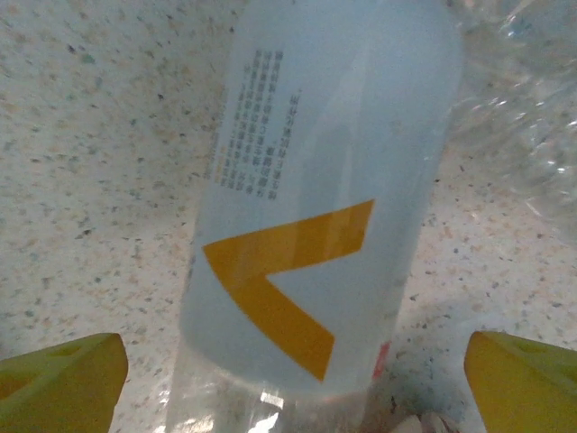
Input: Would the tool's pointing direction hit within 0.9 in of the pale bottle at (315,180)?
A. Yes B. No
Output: B
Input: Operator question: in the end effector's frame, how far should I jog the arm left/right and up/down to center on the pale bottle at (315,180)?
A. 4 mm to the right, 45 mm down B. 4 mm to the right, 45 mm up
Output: B
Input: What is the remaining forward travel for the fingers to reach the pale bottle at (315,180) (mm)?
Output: 6 mm
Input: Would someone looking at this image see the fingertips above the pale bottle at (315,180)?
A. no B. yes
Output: A
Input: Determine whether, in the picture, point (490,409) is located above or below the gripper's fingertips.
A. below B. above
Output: A
